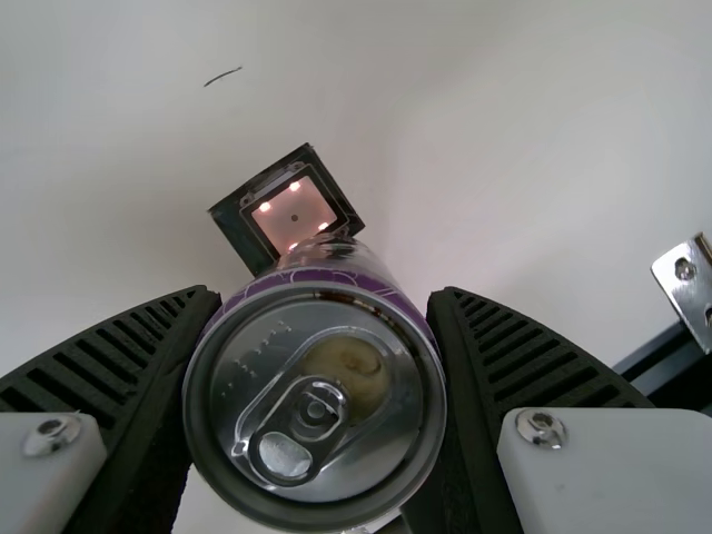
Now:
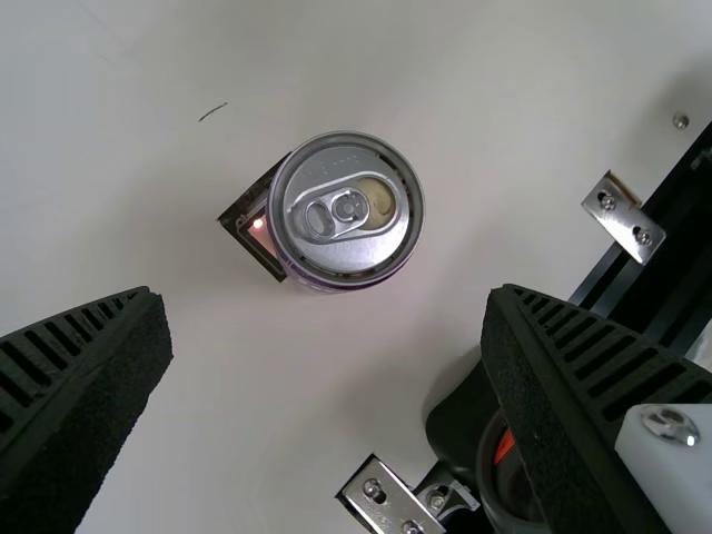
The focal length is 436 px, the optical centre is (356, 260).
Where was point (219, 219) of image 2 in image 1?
[210, 210]
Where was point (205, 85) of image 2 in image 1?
[217, 40]
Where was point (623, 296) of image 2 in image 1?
[667, 382]
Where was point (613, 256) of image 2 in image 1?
[670, 335]
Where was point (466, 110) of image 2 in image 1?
[538, 124]
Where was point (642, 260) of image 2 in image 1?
[706, 347]
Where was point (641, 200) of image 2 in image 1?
out of view
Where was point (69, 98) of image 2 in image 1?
[54, 32]
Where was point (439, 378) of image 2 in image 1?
hidden
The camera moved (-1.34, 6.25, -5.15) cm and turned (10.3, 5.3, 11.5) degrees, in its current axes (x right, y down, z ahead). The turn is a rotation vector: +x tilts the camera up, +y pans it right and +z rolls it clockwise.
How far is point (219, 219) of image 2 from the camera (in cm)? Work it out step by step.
Same point in image 1: (210, 210)
Lens distortion: small
With the camera's turn undone = (210, 210) rotated by (-10.3, -5.3, -11.5) degrees = (164, 323)
Disparity in y = 323 - 219 = 104 px
Pixels from centre = 323 - 260 = 63 px
Depth = (focal length * move down - pixels from centre * move ahead) / disparity = (436 * 6.25 - 63 * (-5.15)) / 104 = (2725 - (-324.45)) / 104 = 3049.45 / 104 = 29.3 cm
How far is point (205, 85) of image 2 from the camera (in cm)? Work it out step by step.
Same point in image 1: (217, 40)
Lens distortion: small
With the camera's turn undone = (217, 40) rotated by (-10.3, -5.3, -11.5) degrees = (149, 159)
Disparity in y = 159 - 85 = 74 px
Pixels from centre = 159 - 260 = -101 px
Depth = (focal length * move down - pixels from centre * move ahead) / disparity = (436 * 6.25 - (-101) * (-5.15)) / 74 = (2725 - 520.15) / 74 = 2204.85 / 74 = 29.8 cm
